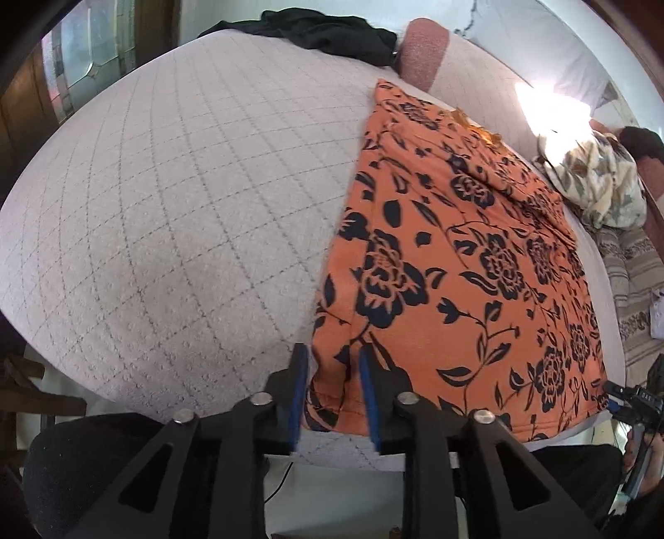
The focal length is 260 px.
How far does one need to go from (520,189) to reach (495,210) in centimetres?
13.5

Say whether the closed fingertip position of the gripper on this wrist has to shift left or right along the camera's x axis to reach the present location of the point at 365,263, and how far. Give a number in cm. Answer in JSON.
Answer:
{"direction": "right", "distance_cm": 2.3}

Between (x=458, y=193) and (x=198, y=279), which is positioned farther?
(x=458, y=193)

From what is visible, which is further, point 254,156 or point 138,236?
point 254,156

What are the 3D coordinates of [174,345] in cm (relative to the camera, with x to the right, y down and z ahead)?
(-8.8, 3.4, 12.1)

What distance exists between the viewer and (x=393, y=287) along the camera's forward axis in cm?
16.8

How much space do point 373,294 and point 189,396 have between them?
0.415 feet

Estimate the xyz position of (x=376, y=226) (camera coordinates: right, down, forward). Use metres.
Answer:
(0.033, -0.043, 0.185)

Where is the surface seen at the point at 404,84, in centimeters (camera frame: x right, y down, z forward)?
(16.5, -45.5, 43.2)

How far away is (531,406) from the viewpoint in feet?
0.53

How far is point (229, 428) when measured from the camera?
67 millimetres

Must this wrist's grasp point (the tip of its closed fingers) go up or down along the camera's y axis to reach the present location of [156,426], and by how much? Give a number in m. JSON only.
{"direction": "down", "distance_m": 0.042}

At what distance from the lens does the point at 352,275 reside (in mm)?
163

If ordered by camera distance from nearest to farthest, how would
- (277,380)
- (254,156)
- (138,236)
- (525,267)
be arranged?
(277,380) → (138,236) → (254,156) → (525,267)

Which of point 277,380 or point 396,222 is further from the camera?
point 396,222

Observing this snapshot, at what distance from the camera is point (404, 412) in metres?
0.07

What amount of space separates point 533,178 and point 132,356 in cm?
68.6

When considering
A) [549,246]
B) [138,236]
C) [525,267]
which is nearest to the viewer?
[138,236]

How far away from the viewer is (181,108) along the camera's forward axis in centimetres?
20.3

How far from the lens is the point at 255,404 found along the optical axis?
75 millimetres

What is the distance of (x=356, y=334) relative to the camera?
149mm

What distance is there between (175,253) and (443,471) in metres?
0.17

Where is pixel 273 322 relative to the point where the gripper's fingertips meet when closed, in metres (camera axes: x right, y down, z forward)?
(-0.033, -0.013, 0.012)

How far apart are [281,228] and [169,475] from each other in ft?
0.50

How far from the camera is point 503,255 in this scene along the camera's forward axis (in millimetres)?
222

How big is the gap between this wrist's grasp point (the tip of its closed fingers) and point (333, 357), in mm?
10

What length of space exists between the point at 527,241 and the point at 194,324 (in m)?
0.35
